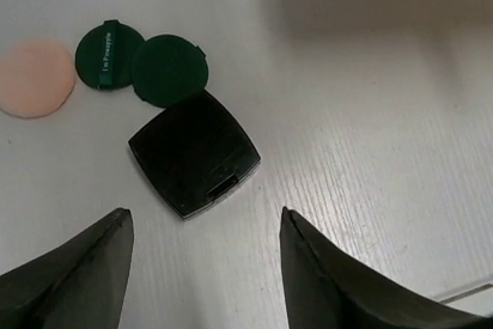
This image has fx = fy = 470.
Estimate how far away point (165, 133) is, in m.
0.30
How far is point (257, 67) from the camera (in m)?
0.33
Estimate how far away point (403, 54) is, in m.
0.33
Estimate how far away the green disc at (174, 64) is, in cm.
32.8
